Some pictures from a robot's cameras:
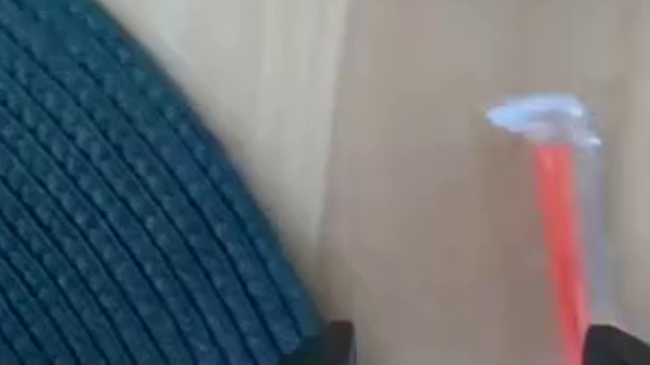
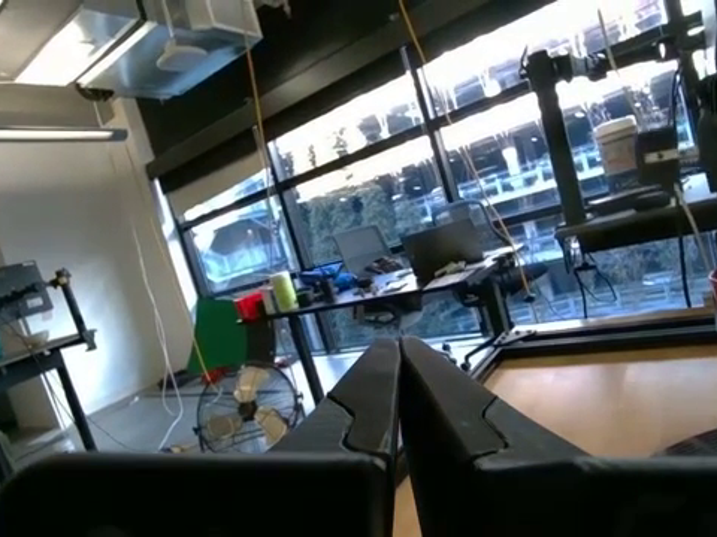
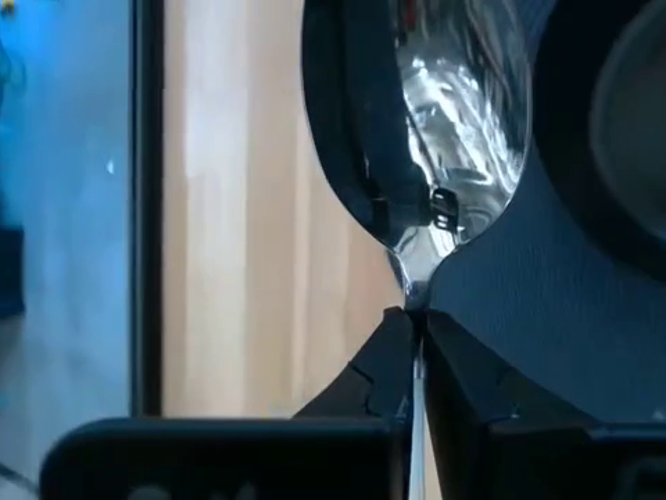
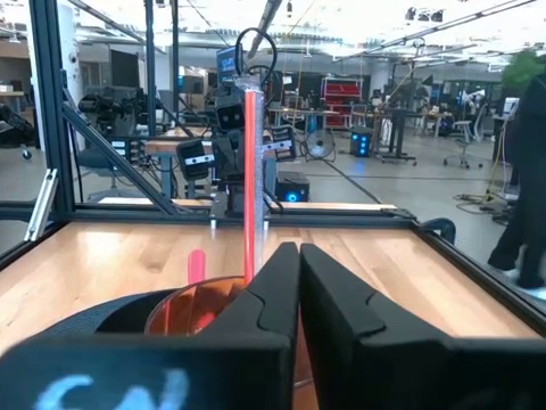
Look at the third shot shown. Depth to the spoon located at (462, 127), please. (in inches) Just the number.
3.9
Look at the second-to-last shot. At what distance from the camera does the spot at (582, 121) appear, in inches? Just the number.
8.0
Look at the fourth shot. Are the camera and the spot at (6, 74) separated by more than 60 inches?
yes
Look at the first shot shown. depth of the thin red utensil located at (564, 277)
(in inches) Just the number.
4.9
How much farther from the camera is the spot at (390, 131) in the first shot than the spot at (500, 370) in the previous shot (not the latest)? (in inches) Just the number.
2.4
